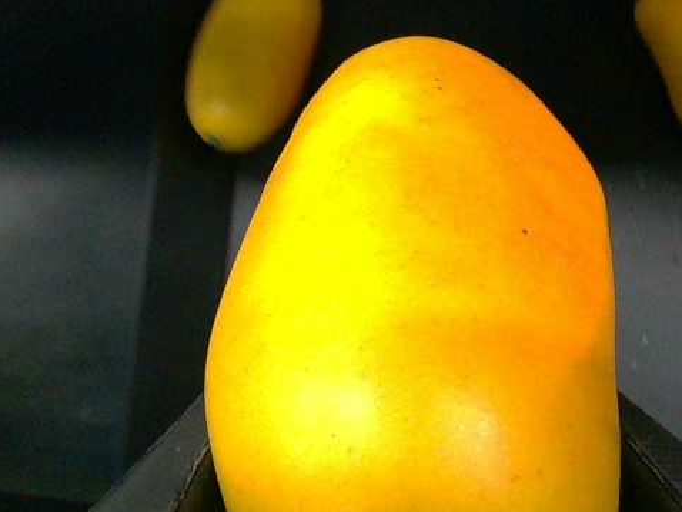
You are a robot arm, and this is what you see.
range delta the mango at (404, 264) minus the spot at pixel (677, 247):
-213mm
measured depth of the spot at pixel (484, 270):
64mm
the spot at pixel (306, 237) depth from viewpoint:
69mm
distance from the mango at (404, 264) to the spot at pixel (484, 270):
9mm
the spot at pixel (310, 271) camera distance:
67mm
